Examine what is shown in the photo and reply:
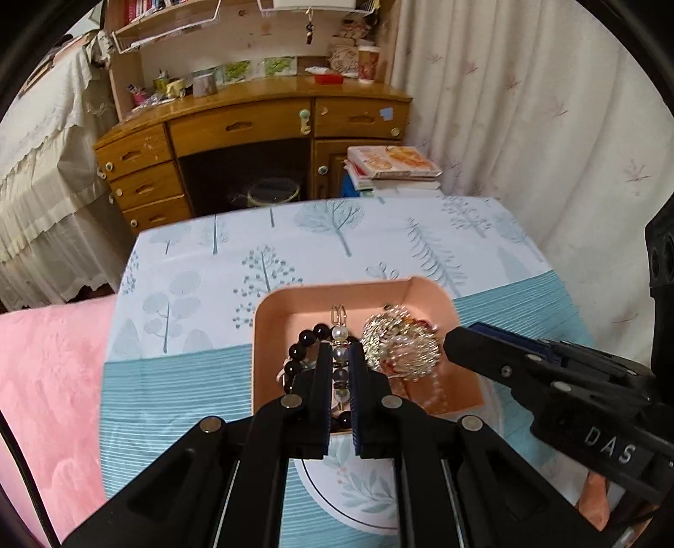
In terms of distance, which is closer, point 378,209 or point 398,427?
point 398,427

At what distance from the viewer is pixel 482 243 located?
13.98 inches

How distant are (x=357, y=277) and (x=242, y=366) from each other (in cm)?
15.9

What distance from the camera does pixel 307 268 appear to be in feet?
0.99

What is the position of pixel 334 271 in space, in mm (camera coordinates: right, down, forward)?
(-3, -3, 301)

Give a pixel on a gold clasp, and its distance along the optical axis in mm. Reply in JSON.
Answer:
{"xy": [339, 333], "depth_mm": 143}

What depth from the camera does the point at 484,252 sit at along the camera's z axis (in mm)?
343

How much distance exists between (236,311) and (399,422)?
9.07 inches

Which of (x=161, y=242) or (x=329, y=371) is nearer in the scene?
(x=329, y=371)

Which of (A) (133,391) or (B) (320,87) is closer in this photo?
(A) (133,391)

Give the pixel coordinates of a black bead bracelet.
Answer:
(301, 344)

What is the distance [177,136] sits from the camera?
2.202 ft

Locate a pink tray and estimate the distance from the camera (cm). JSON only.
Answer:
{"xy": [294, 304], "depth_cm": 24.5}

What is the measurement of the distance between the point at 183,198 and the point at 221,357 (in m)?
0.89

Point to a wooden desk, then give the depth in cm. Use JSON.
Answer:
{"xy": [252, 122], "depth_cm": 72.2}

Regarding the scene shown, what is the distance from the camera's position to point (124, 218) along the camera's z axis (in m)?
0.87

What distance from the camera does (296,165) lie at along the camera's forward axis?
3.491ft

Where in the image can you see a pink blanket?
(45, 379)

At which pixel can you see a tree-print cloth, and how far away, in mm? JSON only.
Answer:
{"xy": [294, 236], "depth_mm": 335}

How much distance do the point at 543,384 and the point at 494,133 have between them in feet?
2.28

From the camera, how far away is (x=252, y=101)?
66.2 centimetres

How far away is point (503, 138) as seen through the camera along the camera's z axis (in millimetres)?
486

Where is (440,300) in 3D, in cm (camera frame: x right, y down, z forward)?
(9.9, 2.5, 23.5)
